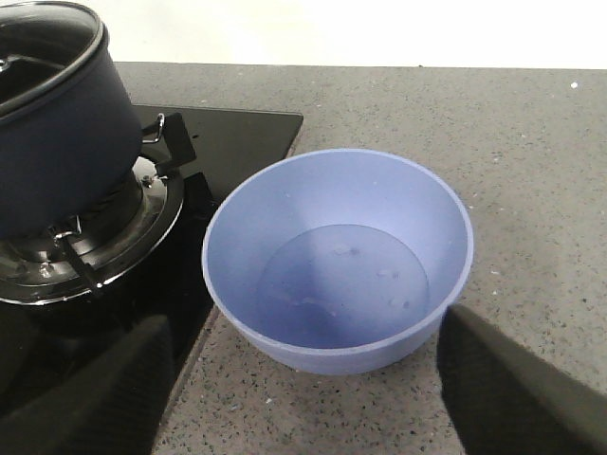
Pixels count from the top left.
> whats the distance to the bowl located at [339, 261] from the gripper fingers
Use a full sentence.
The straight-line distance between the gripper tips and the bowl located at [339, 261] is 202 mm.
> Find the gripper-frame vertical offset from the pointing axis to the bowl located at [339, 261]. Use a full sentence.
The up/down offset of the bowl located at [339, 261] from the tool axis, in gripper coordinates, is 69 mm down.
